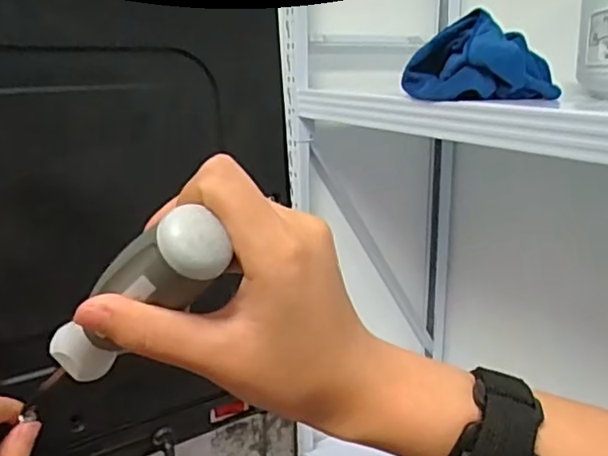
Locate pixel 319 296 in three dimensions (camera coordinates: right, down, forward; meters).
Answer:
(0.006, 0.024, 0.213)

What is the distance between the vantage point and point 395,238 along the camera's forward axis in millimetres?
1522

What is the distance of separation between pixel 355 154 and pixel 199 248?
129.5 centimetres

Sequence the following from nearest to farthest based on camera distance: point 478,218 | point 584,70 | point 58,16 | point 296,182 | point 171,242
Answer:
point 171,242 < point 58,16 < point 584,70 < point 296,182 < point 478,218

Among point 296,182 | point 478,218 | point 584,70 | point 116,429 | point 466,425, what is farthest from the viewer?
point 478,218

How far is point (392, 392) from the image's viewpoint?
22.4 cm

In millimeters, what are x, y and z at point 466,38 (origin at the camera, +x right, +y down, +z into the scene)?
(227, -266, 825)

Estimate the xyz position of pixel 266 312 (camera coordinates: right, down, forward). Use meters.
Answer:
(-0.013, 0.029, 0.209)

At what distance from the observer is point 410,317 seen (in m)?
1.53

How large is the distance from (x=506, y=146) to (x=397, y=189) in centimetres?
33.4

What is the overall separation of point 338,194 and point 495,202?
14.84 inches

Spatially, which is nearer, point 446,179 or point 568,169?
point 568,169

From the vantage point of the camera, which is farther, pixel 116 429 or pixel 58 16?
pixel 116 429

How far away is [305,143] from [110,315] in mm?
998

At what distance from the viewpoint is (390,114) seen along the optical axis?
118.4cm

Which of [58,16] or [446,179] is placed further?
[446,179]

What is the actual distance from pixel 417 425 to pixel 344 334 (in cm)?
4.6

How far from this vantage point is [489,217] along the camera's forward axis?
4.660 feet

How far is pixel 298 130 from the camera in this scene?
46.39 inches

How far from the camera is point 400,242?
4.988ft

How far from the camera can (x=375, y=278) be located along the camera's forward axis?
1.45m

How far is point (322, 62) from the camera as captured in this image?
1387mm
